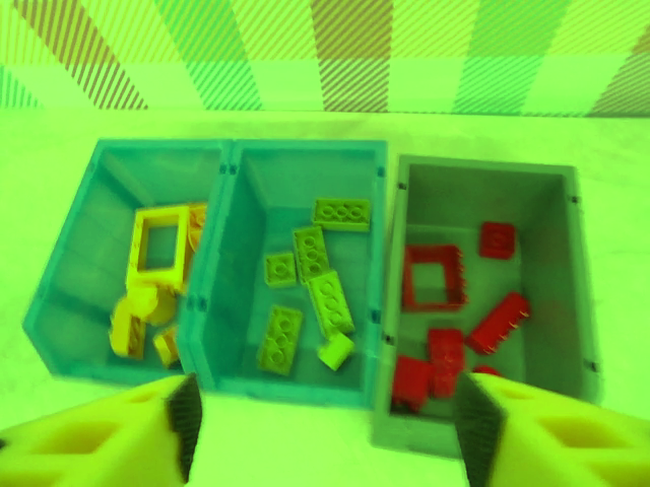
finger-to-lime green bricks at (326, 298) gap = 12 inches
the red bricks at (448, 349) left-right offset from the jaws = Right 5 inches
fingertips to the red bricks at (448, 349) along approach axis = 9 inches
